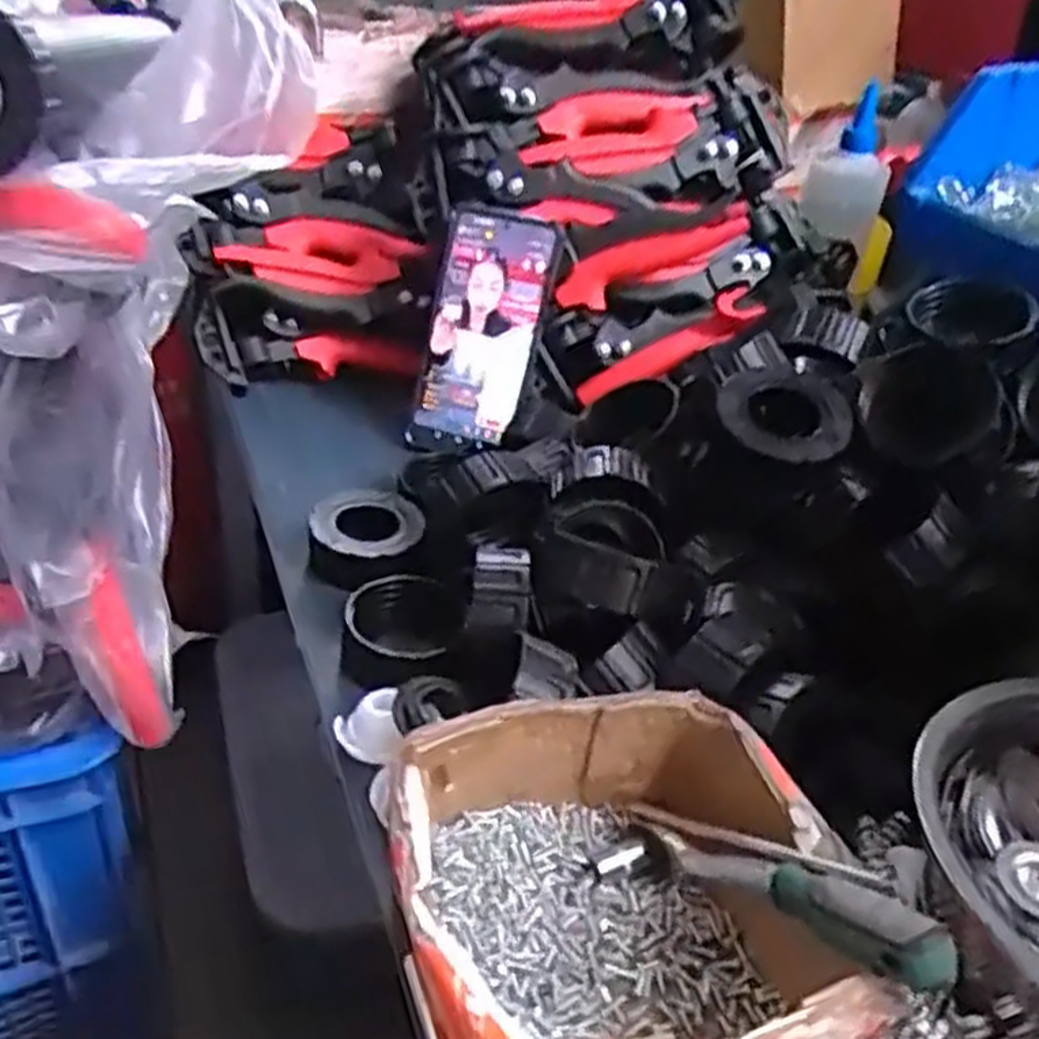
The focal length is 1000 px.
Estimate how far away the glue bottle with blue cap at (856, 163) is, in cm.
78.5
